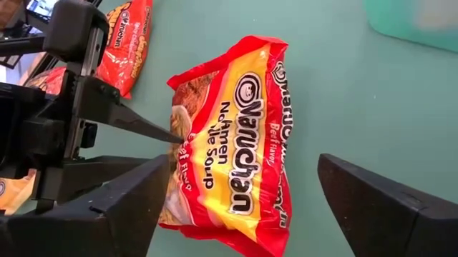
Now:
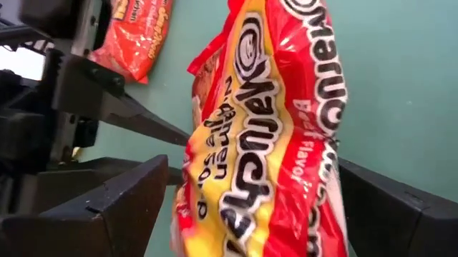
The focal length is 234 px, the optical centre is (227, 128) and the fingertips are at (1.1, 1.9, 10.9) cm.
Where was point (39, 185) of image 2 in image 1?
[64, 174]
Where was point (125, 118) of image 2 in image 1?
[127, 123]
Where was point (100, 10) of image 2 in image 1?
[102, 39]
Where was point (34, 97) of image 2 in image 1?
[54, 107]
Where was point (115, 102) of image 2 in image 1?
[120, 110]
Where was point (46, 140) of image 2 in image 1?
[62, 142]
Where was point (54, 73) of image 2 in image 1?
[69, 89]
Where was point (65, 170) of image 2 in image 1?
[82, 162]
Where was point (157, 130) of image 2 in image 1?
[152, 131]
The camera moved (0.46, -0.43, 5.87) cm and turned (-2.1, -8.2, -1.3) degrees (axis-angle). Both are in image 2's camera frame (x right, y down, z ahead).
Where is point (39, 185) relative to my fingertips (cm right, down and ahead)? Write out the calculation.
Match in image 1: (64, 174)
Lens distortion: small
Corrected for the turn = (64, 174) rotated by (2.1, 8.2, 1.3) degrees = (109, 159)
Disparity in x = 109 - 39 = 70 px
Pixels from centre = 109 - 227 = -118 px
Depth = (focal length * move right - pixels from centre * move ahead) / disparity = (234 * 0.46 - (-118) * 5.87) / 70 = (107.64 - (-692.66)) / 70 = 800.3 / 70 = 11.4 cm
Right of the camera = (x - centre x) * depth / focal length = (39 - 227) * 11.4 / 234 = -9.2 cm
Down from the camera = (y - centre y) * depth / focal length = (185 - 128) * 11.4 / 234 = 2.8 cm
From the fingertips = (right, down, depth) - fingertips = (-9.2, 2.8, 11.4) - (1.1, 1.9, 10.9) = (-10.3, 0.9, 0.5) cm
If I closed now, would that point be between the fingertips? no
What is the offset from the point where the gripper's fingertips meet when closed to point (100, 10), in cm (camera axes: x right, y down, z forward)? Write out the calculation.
Match in image 1: (102, 39)
Lens distortion: small
Corrected for the turn = (102, 39) rotated by (2.1, 8.2, 1.3) degrees = (143, 33)
Disparity in x = 143 - 100 = 43 px
Pixels from centre = 143 - 227 = -84 px
Depth = (focal length * move right - pixels from centre * move ahead) / disparity = (234 * 0.46 - (-84) * 5.87) / 43 = (107.64 - (-493.08)) / 43 = 600.72 / 43 = 14.0 cm
Right of the camera ~ -7.7 cm
Down from the camera ~ -7.2 cm
From the fingertips = (right, down, depth) - fingertips = (-7.7, -7.2, 14.0) - (1.1, 1.9, 10.9) = (-8.8, -9.1, 3.1) cm
If I closed now, would that point be between the fingertips? no
